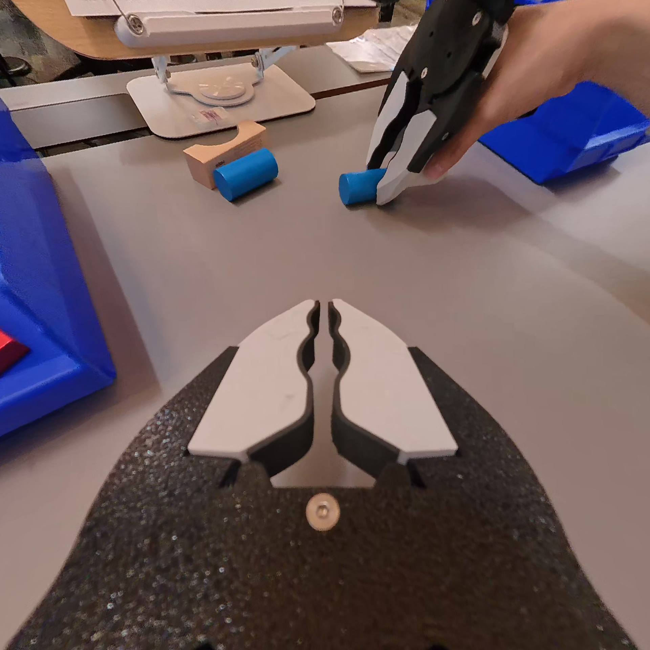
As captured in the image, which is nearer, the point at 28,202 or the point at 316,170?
the point at 28,202

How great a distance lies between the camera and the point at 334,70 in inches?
18.24

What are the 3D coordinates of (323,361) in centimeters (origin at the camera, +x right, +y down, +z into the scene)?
(-0.1, 2.7, 20.6)

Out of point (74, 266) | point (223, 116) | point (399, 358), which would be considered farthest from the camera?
point (223, 116)

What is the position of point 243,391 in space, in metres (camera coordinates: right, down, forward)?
(-0.023, 0.019, 0.078)

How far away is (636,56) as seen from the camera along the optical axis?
6.94 inches

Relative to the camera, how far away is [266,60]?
0.387 meters

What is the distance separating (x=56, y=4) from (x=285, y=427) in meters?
0.360

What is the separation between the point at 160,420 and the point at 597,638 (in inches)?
3.49

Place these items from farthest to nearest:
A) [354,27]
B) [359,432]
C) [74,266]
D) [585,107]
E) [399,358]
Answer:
[354,27] > [585,107] > [74,266] > [399,358] > [359,432]

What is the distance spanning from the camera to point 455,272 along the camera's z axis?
25.9cm

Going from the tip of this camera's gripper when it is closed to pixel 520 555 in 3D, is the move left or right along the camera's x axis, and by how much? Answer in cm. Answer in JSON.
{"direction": "right", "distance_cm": 3.2}

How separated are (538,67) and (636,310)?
0.737ft

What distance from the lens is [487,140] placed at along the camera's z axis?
37.0 centimetres

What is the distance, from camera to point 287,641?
3.6 cm

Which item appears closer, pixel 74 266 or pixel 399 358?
pixel 399 358

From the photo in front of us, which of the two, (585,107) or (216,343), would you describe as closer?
(216,343)

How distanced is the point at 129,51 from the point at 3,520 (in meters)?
0.356

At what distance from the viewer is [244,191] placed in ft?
0.913

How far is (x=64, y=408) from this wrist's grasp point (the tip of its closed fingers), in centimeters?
18.2

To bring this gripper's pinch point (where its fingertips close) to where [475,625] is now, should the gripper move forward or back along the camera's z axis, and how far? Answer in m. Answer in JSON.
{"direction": "back", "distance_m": 0.106}

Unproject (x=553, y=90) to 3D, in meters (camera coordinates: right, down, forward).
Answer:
(0.170, -0.175, 0.204)

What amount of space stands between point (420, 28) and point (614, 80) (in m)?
0.143

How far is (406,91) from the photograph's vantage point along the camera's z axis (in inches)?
9.20

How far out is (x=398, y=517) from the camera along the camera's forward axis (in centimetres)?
4.8

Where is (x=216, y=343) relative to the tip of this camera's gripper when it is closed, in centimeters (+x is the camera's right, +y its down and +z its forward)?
(-8.2, 2.4, 6.3)

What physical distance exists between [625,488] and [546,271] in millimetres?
184
